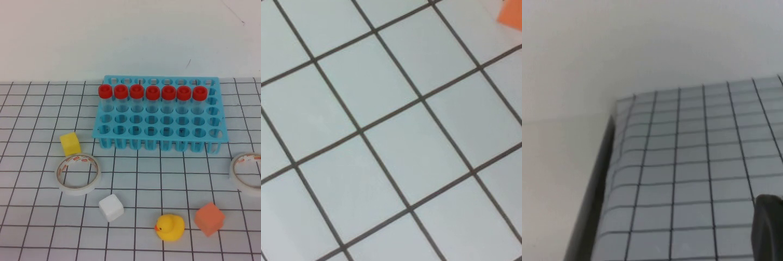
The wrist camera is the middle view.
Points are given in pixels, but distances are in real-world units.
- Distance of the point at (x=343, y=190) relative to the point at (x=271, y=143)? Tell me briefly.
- About 0.046 m, straight-line.
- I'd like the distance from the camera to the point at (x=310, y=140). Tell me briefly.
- It's 0.345 m away.
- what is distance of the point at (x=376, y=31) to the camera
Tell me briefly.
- I'd say 0.376 m.
